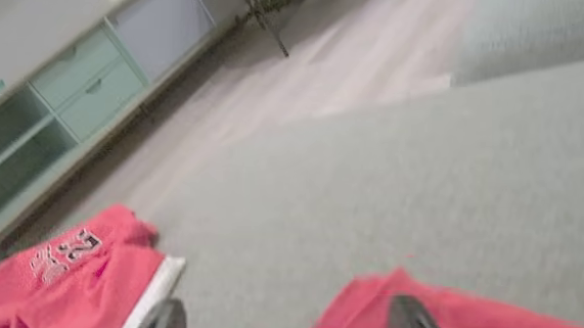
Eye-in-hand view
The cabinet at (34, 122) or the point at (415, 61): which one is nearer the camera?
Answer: point at (415, 61)
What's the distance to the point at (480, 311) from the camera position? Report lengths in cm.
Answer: 15.2
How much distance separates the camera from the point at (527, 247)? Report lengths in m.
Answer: 0.207
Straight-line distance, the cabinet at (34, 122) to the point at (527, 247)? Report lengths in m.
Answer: 2.249
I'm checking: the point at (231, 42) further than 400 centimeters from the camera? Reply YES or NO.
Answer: NO
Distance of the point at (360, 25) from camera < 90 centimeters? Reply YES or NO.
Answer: NO
